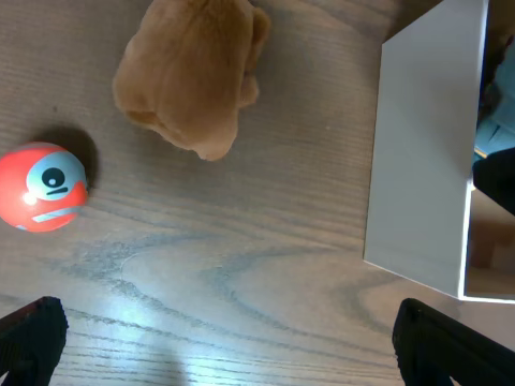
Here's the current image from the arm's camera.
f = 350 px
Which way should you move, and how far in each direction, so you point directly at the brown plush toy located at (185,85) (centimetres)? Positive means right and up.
[-2.3, 4.0]
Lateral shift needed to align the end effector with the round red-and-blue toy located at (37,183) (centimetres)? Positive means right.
-11.2
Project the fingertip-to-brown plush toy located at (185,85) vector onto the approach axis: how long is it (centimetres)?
13.6
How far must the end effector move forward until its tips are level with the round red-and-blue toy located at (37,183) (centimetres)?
11.7
